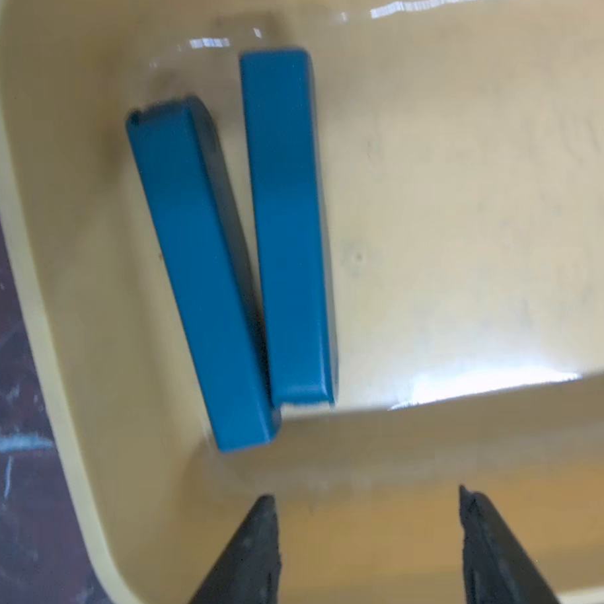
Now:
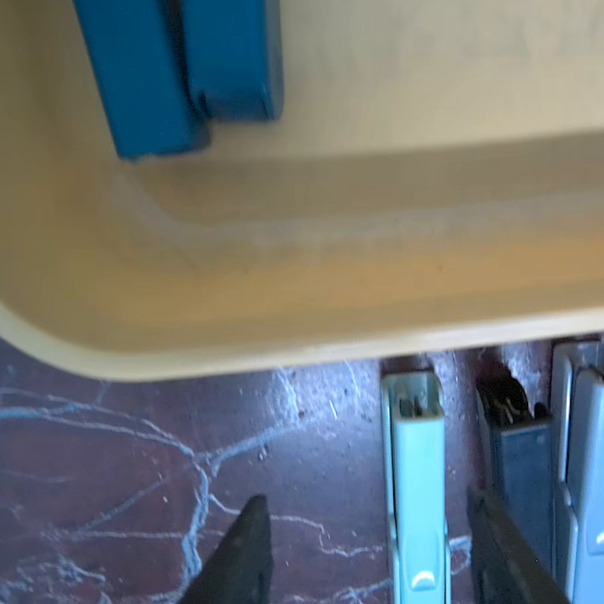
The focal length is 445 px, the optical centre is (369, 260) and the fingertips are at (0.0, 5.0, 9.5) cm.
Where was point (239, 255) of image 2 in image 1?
[303, 496]
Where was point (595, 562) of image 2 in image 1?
out of view
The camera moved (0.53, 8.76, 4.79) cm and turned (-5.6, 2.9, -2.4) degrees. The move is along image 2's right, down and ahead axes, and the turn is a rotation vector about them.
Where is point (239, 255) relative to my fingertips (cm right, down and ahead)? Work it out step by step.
In image 1: (303, 496)
Lens distortion: small, but non-square pixels can throw off triangulation
Estimated depth ≈ 18.1 cm
Right of the camera = (x - centre x) × depth / focal length = (239 - 369) × 18.1 / 445 = -5.3 cm
Down from the camera = (y - centre y) × depth / focal length = (255 - 260) × 18.1 / 445 = -0.2 cm
From the fingertips = (right, down, depth) - fingertips = (-5.3, -0.2, 18.1) - (0.0, 5.0, 9.5) = (-5.3, -5.2, 8.6) cm
Between the fingers? no
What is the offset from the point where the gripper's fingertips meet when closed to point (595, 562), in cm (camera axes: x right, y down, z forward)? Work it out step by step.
In image 1: out of view, so can't triangulate
Estimated depth ≈ 20.2 cm
Right of the camera ≈ 10.3 cm
Down from the camera ≈ 12.8 cm
From the fingertips = (right, down, depth) - fingertips = (10.3, 12.8, 20.2) - (0.0, 5.0, 9.5) = (10.3, 7.8, 10.7) cm
Between the fingers? no
